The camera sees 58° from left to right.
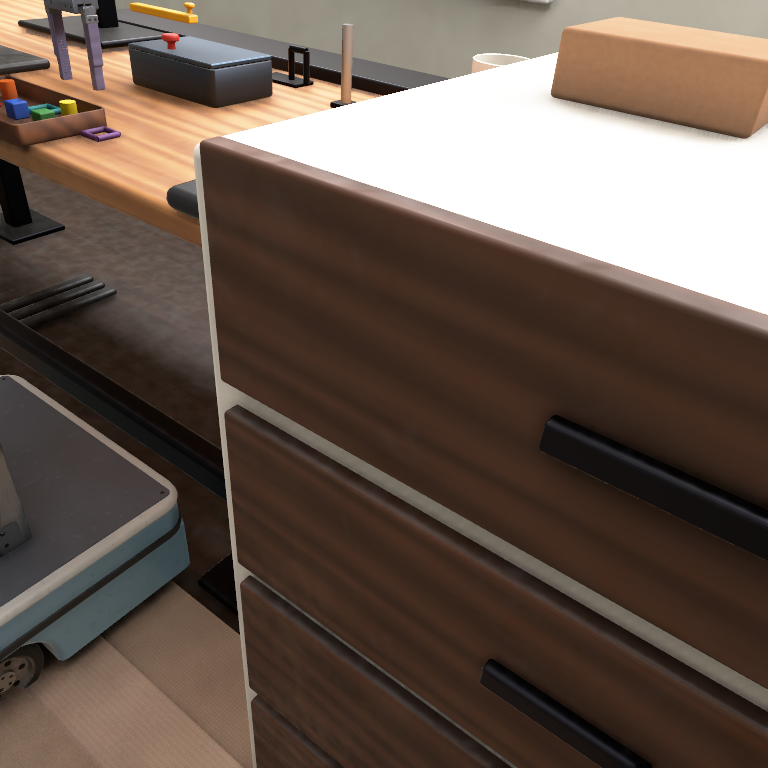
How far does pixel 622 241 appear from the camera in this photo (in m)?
0.373

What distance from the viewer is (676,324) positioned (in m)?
0.301

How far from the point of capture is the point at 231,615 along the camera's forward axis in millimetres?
1228

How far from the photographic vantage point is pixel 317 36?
289.3 centimetres

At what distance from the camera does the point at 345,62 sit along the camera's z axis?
3.740 ft

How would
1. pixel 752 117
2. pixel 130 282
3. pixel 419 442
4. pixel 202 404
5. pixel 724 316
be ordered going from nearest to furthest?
1. pixel 724 316
2. pixel 419 442
3. pixel 752 117
4. pixel 202 404
5. pixel 130 282

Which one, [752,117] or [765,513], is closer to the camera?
[765,513]

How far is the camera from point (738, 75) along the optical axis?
1.786 ft

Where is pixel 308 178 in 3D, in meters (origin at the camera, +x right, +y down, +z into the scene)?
(-0.044, -0.119, 0.397)

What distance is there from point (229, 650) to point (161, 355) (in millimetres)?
966

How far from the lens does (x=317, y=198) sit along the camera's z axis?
1.305ft

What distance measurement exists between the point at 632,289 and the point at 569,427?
0.260 feet

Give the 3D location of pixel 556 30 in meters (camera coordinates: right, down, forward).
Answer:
(0.578, -1.185, 2.302)

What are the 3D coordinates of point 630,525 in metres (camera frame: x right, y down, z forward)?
(0.131, 0.075, 0.364)

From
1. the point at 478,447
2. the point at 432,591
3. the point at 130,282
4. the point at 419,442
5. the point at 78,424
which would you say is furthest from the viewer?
the point at 130,282

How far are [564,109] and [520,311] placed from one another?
0.347 metres

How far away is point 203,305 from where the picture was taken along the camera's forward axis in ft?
6.951

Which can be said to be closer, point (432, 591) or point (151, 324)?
point (432, 591)

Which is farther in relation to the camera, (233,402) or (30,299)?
(30,299)

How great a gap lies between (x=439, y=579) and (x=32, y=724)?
86.3cm

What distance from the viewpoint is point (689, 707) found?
15.53 inches

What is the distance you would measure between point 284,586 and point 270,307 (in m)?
0.293

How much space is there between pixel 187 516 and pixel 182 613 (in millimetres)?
251
